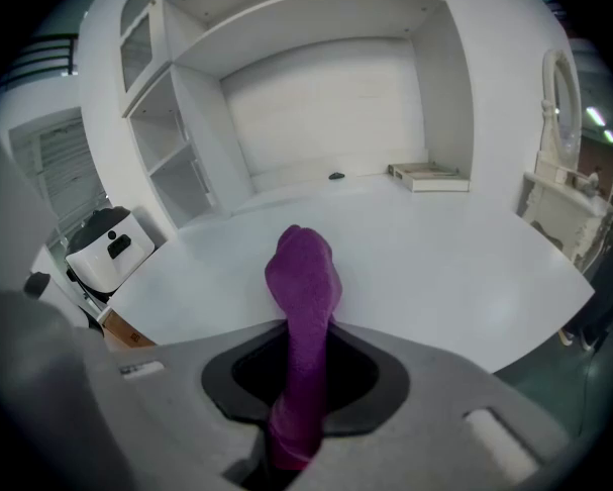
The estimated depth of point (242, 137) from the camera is 495 millimetres.
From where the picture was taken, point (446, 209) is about 214 millimetres away.
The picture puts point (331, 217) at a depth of 281 millimetres.
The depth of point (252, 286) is 183 millimetres.
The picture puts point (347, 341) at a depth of 70 millimetres.
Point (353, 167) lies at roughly 494 millimetres from the camera.
